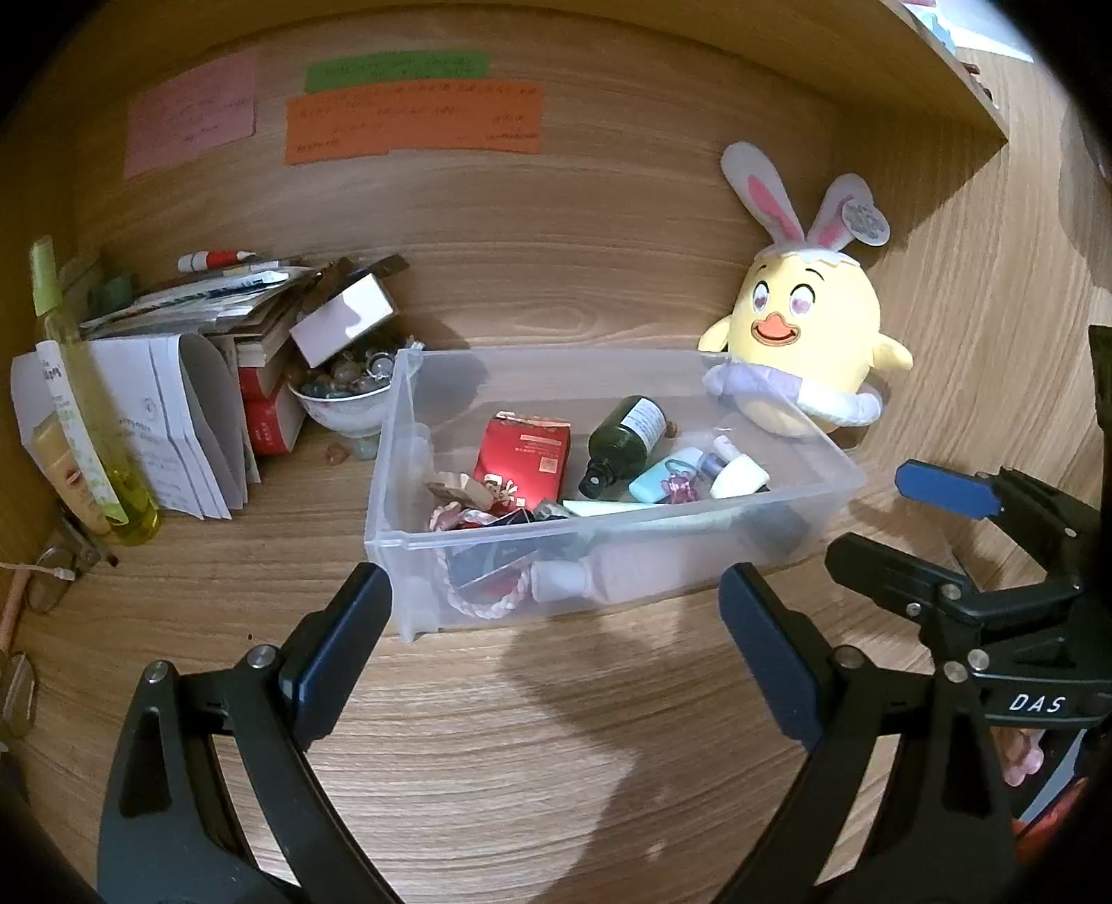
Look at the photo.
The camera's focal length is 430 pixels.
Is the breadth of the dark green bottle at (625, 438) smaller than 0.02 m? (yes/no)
no
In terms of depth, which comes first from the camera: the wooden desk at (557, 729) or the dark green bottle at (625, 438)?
the wooden desk
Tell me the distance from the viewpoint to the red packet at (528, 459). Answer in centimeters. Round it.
about 27 cm
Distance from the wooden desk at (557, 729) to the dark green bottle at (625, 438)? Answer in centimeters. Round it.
about 18 cm
